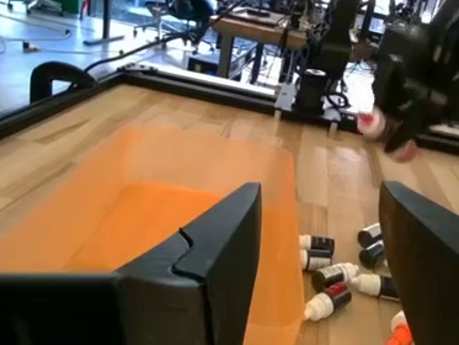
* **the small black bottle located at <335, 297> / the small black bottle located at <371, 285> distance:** 4 centimeters.
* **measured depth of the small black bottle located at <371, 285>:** 35 centimeters.
